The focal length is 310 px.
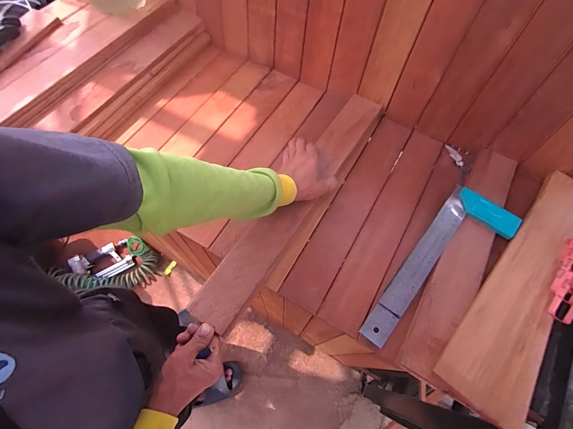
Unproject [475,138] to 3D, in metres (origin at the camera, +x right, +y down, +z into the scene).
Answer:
(0.351, -0.141, 0.566)

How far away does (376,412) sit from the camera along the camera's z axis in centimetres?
108.3

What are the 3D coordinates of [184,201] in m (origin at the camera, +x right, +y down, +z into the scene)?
(-0.109, -0.014, 0.328)

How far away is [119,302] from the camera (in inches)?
20.45

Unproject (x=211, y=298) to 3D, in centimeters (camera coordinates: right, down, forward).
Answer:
(-10.9, 12.1, 44.1)

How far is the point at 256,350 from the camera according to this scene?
119.7 cm

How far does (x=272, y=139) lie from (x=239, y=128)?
0.239 feet

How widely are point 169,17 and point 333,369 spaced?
3.979 feet

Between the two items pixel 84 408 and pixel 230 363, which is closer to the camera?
pixel 84 408

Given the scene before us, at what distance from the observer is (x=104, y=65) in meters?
0.595

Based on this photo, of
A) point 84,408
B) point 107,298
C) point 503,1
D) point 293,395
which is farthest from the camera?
point 293,395

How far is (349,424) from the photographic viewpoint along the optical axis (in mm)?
1084

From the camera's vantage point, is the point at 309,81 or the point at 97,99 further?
the point at 309,81

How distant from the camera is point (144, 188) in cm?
28.5

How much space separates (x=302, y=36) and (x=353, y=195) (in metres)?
0.338

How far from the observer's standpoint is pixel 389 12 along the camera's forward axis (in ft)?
1.631

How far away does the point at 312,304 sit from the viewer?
46.1 cm

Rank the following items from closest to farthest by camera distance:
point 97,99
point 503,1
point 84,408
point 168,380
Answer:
point 84,408
point 168,380
point 503,1
point 97,99

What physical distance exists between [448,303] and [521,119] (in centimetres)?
33.3

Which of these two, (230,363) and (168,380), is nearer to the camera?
(168,380)

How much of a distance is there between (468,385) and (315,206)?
32.3 cm

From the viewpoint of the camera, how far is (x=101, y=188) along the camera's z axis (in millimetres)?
239

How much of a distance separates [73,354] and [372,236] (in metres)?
0.422
